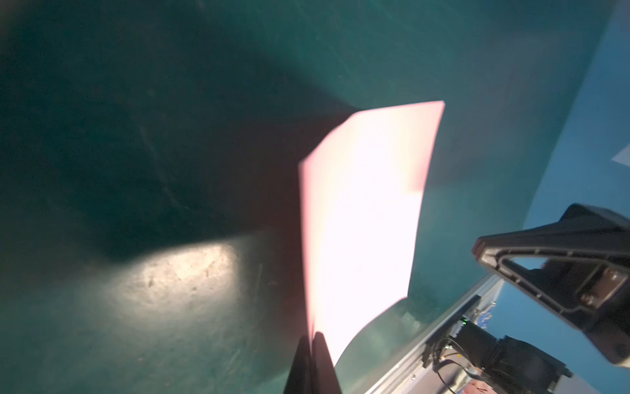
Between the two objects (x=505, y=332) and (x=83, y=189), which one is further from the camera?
(x=505, y=332)

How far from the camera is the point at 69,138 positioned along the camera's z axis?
74 millimetres

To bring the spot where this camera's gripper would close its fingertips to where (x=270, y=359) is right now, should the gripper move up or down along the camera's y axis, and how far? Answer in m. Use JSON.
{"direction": "down", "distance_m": 0.053}

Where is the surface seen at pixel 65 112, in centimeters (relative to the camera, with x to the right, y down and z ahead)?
(-8.0, -3.1, 7.2)

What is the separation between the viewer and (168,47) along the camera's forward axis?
80 mm

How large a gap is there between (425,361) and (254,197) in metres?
0.46

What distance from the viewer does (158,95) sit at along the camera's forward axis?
8.3cm

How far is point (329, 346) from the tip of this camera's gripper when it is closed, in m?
0.14

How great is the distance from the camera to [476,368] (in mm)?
387

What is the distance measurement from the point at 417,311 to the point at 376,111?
11.04 inches

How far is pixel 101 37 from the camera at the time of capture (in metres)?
0.07

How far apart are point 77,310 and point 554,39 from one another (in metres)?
0.48

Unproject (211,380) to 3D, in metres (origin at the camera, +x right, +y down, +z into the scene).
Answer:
(-0.065, 0.101, 0.145)

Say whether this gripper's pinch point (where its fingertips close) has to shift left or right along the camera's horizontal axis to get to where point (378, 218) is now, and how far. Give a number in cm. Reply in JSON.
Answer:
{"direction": "right", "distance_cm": 5.8}

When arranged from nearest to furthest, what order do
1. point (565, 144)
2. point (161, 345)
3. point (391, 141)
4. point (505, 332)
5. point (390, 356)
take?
point (161, 345), point (391, 141), point (390, 356), point (565, 144), point (505, 332)

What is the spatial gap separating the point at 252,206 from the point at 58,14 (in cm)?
8.6

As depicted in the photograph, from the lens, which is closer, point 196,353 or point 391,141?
point 196,353

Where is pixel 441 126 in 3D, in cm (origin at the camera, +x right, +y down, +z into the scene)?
(11.4, -7.2, 19.3)

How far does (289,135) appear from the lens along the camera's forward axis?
0.12 metres

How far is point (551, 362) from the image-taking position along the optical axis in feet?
1.14

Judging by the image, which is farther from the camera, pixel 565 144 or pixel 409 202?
pixel 565 144

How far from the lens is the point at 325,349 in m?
0.08

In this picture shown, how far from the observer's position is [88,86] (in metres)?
0.07

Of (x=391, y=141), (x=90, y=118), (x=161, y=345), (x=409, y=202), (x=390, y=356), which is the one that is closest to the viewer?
(x=90, y=118)

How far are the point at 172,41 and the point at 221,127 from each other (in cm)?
3.1

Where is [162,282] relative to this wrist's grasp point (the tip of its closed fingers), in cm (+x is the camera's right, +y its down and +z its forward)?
(-7.1, -2.1, 1.2)

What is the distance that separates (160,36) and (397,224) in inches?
7.77
